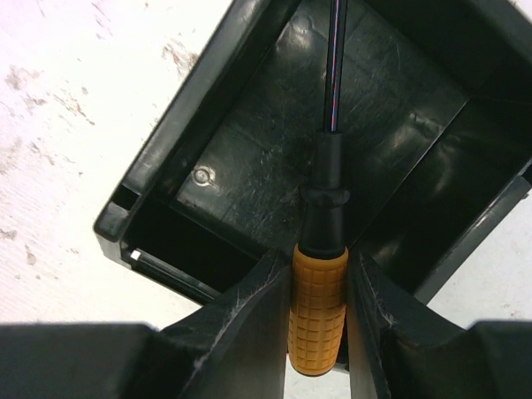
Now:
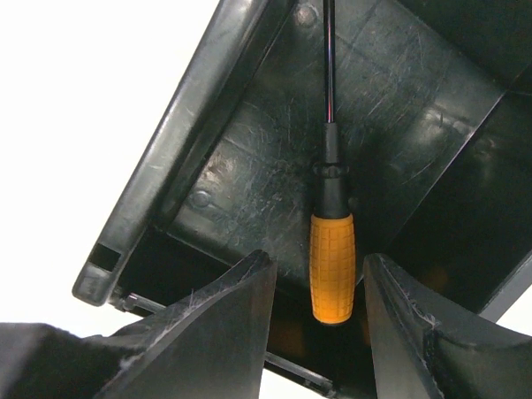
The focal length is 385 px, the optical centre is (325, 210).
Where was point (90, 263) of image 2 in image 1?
[111, 201]
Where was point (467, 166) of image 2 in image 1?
[436, 159]
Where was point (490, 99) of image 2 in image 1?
[457, 103]
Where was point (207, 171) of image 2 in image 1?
[208, 151]
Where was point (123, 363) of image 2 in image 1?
on the gripper
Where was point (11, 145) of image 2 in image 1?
[39, 118]
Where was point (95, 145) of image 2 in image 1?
[112, 122]
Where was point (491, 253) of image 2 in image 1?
[447, 223]
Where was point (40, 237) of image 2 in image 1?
[54, 203]
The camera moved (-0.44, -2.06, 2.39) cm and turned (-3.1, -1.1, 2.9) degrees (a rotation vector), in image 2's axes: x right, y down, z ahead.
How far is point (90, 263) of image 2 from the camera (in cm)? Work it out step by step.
Match in image 1: (111, 201)
Lens distortion: small
With the camera's turn undone = (111, 201) rotated by (3.1, 1.1, -2.9) degrees = (119, 191)
Shift in y = 191 − 263 = -72 px
Pixels from centre = 191 − 210 = -19 px
Depth = (focal length × move down − pixels from centre × move ahead) / shift = (385 × (-2.06) − (-19) × 2.39) / (-72) = (-793.1 − (-45.41)) / (-72) = -747.69 / (-72) = 10.4 cm
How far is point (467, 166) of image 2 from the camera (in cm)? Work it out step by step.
Match in image 1: (436, 159)
Lens distortion: small
With the camera's turn undone = (436, 159) rotated by (3.1, 1.1, -2.9) degrees = (442, 131)
Shift in y = 131 − 166 = -35 px
Pixels from centre = 131 − 210 = -79 px
Depth = (focal length × move down − pixels from centre × move ahead) / shift = (385 × (-2.06) − (-79) × 2.39) / (-35) = (-793.1 − (-188.81)) / (-35) = -604.29 / (-35) = 17.3 cm
